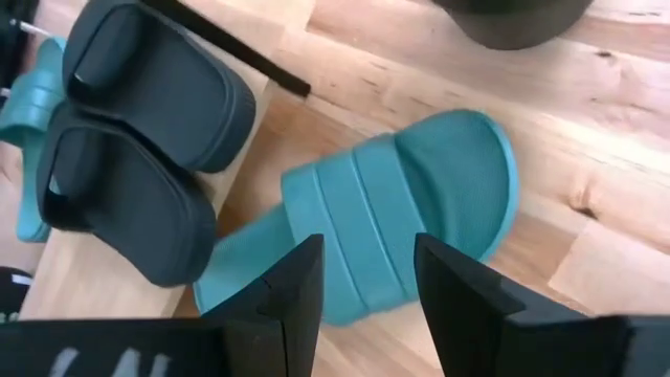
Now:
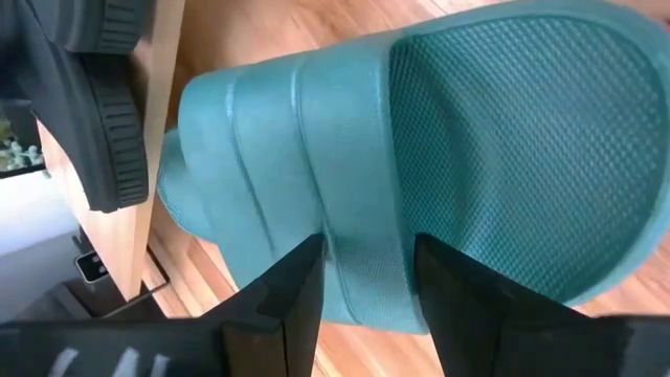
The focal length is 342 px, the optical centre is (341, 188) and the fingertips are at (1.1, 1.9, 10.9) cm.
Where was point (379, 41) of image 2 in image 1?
[386, 137]
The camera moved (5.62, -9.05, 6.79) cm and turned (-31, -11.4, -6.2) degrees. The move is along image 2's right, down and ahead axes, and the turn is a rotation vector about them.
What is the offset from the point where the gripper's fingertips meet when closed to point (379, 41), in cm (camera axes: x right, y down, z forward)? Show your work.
Match in image 1: (386, 137)
Lens distortion: small
Without the rotation = (386, 137) rotated by (31, 11.4, 6.2) degrees = (504, -93)
Disparity in y = -93 − 41 = -134 px
Pixels from centre = -93 − 188 = -281 px
Depth = (focal length × move down − pixels from centre × move ahead) / disparity = (342 × (-9.05) − (-281) × 6.79) / (-134) = (-3095.1 − (-1907.99)) / (-134) = -1187.11 / (-134) = 8.9 cm
Right of the camera = (x − centre x) × depth / focal length = (379 − 341) × 8.9 / 342 = 1.0 cm
Down from the camera = (y − centre y) × depth / focal length = (41 − 188) × 8.9 / 342 = -3.8 cm
Offset = (right, down, depth) − fingertips = (1.0, -3.8, 8.9) − (1.1, 1.9, 10.9) = (-0.1, -5.7, -2.0) cm
Between the fingers? no
